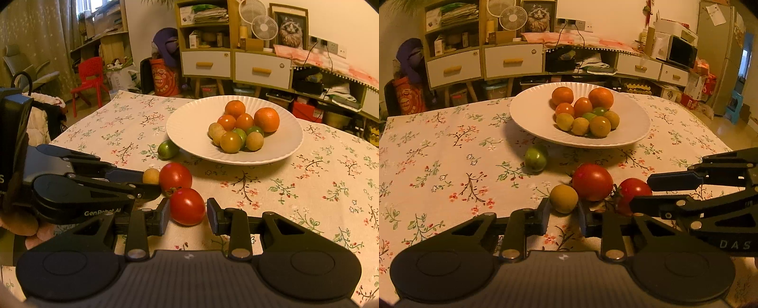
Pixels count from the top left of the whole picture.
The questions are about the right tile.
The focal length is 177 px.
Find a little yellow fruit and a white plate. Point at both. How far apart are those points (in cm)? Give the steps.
Little yellow fruit: pixel (563, 196), depth ≈ 15.5 cm
White plate: pixel (526, 111), depth ≈ 24.7 cm
Difference across the image ≈ 11.8 cm
Depth difference = 24.7 - 15.5 = 9.2 cm
Distance = sqrt(difference across the image^2 + depth difference^2) = sqrt(11.8^2 + 9.2^2) = 15.0 cm
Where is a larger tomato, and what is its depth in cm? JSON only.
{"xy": [592, 181], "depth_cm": 15.9}
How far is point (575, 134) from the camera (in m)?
0.240
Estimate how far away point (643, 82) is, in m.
1.331
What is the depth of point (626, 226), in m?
0.092
